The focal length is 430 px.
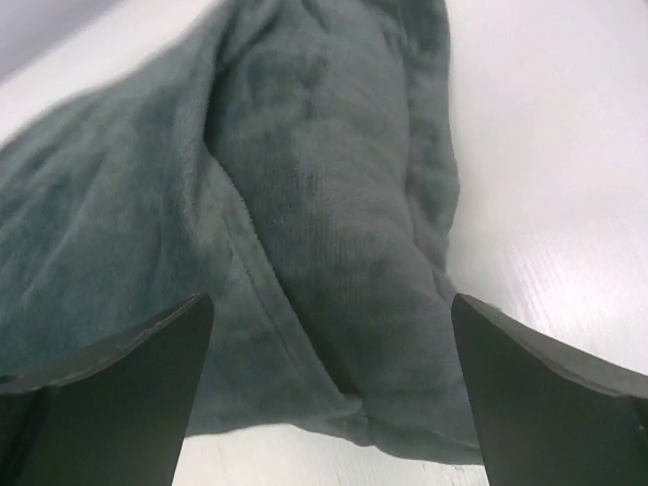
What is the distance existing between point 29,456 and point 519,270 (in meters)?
0.388

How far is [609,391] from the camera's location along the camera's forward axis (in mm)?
66

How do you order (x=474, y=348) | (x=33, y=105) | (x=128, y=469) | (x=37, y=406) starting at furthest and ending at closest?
1. (x=33, y=105)
2. (x=474, y=348)
3. (x=128, y=469)
4. (x=37, y=406)

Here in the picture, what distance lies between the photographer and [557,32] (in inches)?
16.26

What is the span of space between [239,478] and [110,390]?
419mm

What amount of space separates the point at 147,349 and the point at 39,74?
68.8 cm

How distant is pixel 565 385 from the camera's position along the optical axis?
0.074m

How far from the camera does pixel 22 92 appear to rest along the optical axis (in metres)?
0.622

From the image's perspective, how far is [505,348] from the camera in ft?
0.331

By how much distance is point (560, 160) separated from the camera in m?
0.393

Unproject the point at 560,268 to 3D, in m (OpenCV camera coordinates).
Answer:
(0.212, 0.023, 0.370)

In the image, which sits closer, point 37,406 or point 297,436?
point 37,406

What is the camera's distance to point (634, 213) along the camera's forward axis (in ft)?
1.205

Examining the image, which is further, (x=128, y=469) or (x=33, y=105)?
(x=33, y=105)

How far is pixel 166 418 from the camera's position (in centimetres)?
11.0

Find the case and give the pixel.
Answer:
(309, 184)

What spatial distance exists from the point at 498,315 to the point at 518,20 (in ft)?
1.388

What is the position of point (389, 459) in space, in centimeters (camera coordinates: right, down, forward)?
(6.2, 20.6, 39.4)
